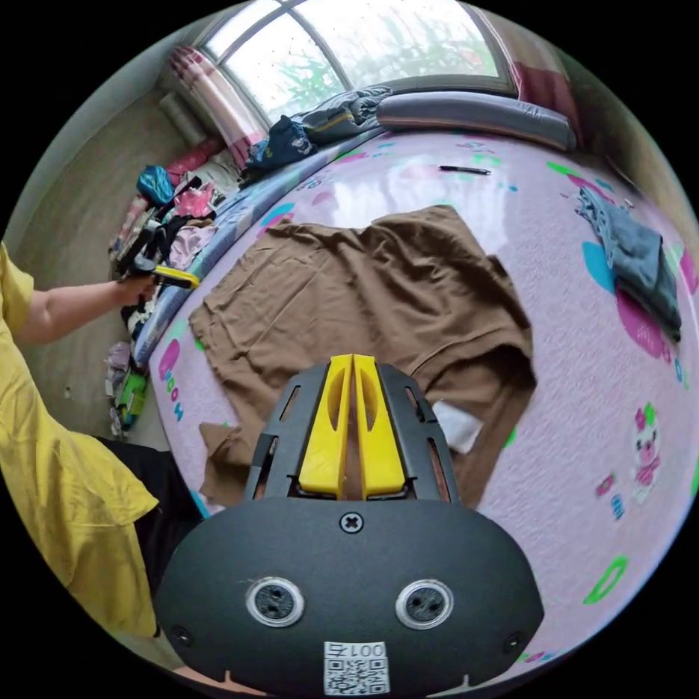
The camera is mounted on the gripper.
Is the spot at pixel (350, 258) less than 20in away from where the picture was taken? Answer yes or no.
yes

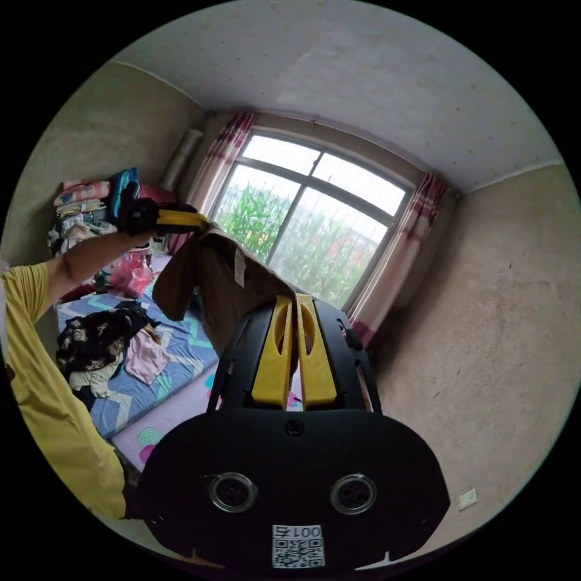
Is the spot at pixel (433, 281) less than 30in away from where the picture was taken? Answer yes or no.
no

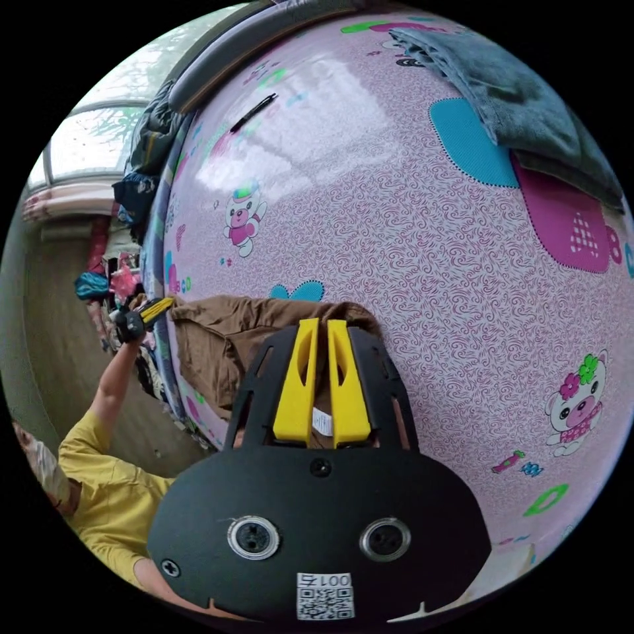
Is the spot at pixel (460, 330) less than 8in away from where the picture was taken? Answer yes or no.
yes

